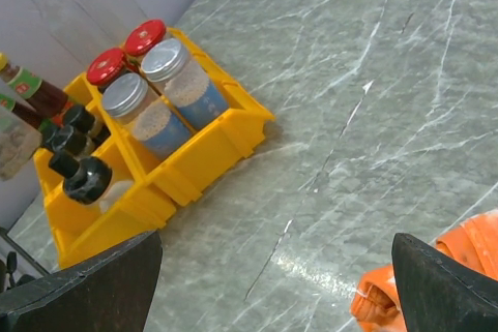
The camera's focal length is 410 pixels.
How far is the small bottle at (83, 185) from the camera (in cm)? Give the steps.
True span ≈ 5.5 cm
Opposite edges: (75, 200), (99, 158)
Span in pixels = √((99 - 75)² + (200 - 158)²) = 48 px
Distance from the camera = focal length × true span / span in pixels = 410 × 5.5 / 48 = 47.0 cm
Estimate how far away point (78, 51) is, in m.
0.62
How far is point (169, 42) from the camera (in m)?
0.48
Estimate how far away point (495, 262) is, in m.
0.31
